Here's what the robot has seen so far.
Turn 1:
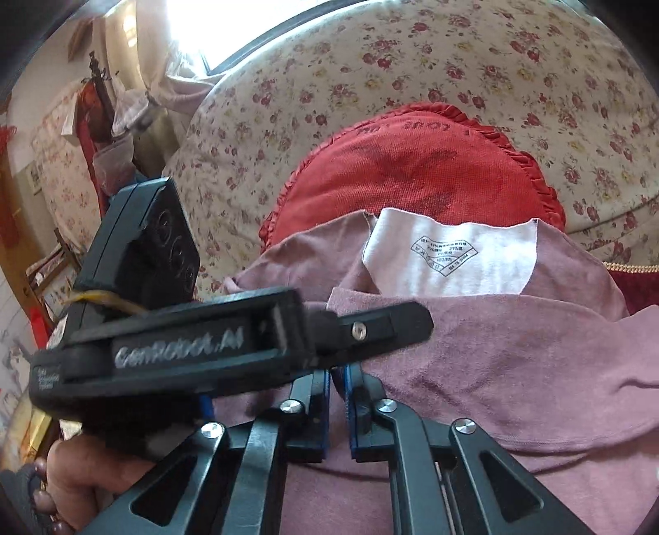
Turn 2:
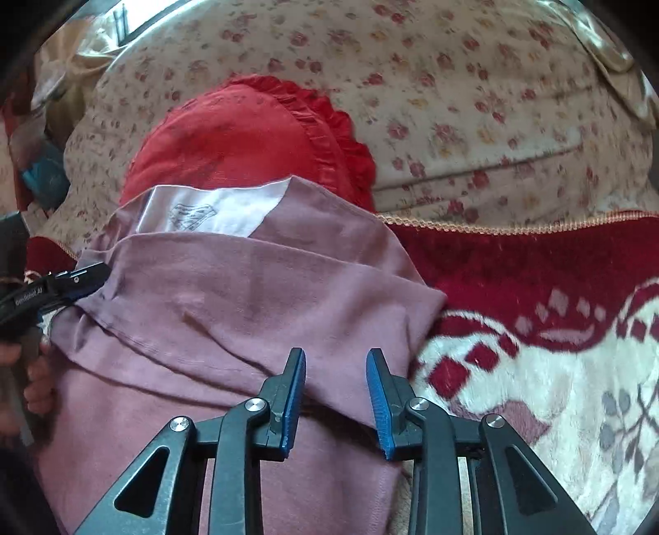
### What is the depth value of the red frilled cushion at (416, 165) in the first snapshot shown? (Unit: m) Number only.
0.22

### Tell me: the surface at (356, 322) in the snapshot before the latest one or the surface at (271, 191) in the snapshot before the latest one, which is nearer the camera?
surface at (356, 322) in the snapshot before the latest one

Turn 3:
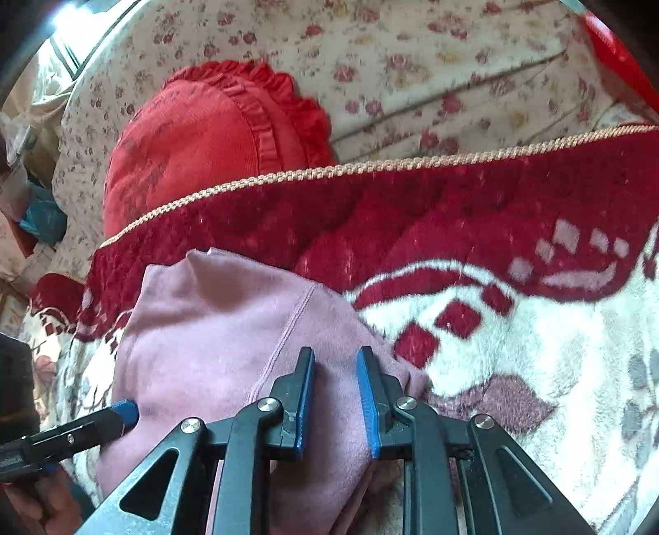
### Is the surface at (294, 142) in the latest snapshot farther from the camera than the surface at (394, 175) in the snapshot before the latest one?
no

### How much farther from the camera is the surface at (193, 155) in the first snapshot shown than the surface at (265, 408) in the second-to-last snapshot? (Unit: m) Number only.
0.49

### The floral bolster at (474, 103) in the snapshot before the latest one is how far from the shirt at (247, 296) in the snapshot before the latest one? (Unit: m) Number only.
0.38

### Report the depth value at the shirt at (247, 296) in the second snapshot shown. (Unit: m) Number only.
0.18

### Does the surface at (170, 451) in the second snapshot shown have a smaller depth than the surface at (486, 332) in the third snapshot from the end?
yes

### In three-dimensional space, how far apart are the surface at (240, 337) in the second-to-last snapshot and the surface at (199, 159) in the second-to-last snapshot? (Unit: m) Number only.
0.20

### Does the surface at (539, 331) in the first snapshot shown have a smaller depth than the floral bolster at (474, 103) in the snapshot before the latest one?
yes

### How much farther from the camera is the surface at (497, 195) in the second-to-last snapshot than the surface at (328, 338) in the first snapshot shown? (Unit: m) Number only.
0.18

